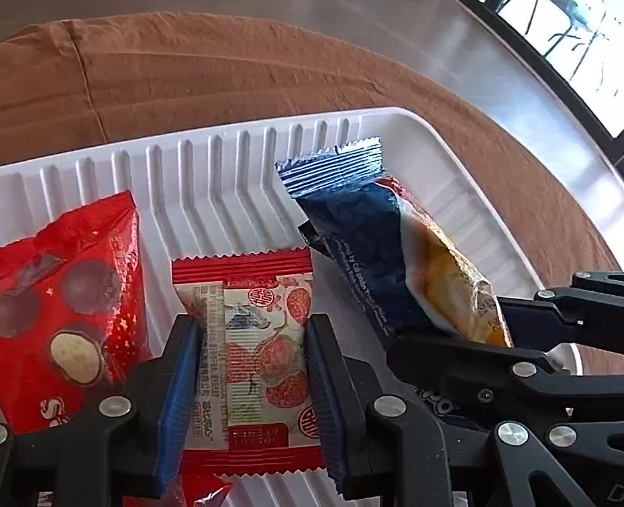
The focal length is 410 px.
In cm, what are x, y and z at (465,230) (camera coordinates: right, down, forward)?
(8.9, -1.2, 22.7)

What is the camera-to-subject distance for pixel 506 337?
124 millimetres

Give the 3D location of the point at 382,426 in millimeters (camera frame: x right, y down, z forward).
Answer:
(15, 35, 77)

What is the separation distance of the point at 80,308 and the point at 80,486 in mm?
53

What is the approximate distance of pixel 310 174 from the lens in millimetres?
141

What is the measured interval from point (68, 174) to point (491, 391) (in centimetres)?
15.1

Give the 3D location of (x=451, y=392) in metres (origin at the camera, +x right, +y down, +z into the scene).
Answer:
(0.042, 0.042, 0.115)

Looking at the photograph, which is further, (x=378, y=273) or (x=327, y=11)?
(x=327, y=11)

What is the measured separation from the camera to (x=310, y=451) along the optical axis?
0.342ft

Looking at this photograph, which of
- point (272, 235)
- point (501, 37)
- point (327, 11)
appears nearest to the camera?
point (272, 235)

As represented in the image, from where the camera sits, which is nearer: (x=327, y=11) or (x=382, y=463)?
(x=382, y=463)

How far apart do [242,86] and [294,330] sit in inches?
6.32

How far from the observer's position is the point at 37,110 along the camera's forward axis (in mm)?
160

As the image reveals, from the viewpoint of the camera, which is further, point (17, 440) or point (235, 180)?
point (235, 180)

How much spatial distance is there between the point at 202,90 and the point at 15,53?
0.376ft

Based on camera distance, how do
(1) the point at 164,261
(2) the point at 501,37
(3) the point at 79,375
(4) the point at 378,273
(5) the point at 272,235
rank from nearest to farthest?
(3) the point at 79,375 → (4) the point at 378,273 → (1) the point at 164,261 → (5) the point at 272,235 → (2) the point at 501,37

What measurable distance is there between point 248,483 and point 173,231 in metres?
0.104

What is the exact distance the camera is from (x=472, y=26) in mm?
1845

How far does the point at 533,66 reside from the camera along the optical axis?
188.9 centimetres

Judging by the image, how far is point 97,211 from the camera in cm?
11.3

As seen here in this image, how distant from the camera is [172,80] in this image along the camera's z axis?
20.0 centimetres

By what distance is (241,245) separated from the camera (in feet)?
0.583

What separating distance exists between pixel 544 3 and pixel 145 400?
2.548m
